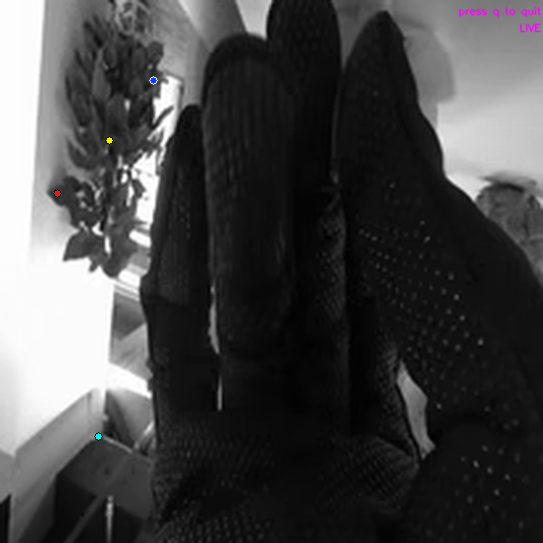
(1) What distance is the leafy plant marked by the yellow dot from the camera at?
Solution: 2.50 metres from the camera.
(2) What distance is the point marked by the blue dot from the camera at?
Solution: Approximately 2.64 metres.
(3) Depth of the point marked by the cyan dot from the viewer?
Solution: It's about 3.38 metres away.
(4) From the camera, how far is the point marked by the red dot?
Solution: Looks like 2.44 metres.
